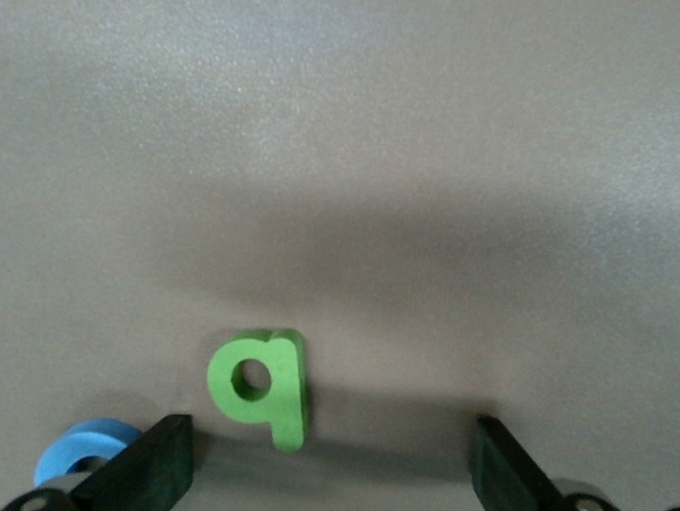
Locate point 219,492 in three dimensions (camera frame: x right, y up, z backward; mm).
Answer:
(-34, -67, -139)

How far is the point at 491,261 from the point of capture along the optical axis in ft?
0.41

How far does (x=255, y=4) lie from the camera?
11.7 centimetres

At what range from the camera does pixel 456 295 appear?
127 mm

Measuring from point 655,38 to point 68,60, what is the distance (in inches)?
5.62

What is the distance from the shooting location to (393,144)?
0.398ft

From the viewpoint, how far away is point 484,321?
128 millimetres

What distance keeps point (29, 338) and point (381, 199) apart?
100 millimetres

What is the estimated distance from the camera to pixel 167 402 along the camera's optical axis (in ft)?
0.44

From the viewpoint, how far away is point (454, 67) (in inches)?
4.63

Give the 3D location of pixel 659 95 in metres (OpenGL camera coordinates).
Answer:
(0.079, 0.040, -0.117)

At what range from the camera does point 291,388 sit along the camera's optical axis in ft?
0.41

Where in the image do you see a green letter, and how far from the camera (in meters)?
[258, 385], 0.134 meters

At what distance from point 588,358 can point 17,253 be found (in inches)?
6.02

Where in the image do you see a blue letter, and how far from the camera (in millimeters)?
(84,450), 133 millimeters

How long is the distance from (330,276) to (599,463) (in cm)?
9.3
